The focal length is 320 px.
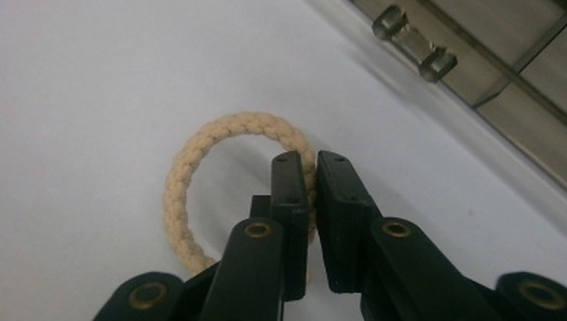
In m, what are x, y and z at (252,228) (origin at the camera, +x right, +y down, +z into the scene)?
(-0.007, 0.014, 0.067)

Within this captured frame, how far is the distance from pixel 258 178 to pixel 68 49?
105 mm

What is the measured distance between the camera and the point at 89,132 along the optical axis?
134 mm

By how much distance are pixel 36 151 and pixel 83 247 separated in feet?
0.153

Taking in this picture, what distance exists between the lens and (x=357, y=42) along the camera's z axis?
5.62 inches

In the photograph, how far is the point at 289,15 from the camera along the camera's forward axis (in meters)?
0.145

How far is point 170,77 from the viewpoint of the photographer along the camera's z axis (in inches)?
5.47

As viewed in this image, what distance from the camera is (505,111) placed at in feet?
0.398

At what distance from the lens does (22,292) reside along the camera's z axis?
0.121 metres

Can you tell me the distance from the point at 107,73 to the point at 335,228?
0.406ft

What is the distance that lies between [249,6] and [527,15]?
123 millimetres

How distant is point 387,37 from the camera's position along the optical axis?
0.424 ft

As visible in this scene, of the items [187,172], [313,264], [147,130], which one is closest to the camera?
[187,172]

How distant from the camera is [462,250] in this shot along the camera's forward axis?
12.7 centimetres

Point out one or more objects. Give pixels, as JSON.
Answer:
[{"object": "ring", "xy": [205, 179]}]

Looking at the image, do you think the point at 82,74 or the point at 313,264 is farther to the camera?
the point at 82,74

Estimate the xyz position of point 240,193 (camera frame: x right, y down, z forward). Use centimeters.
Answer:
(-1.7, 1.3, 13.0)
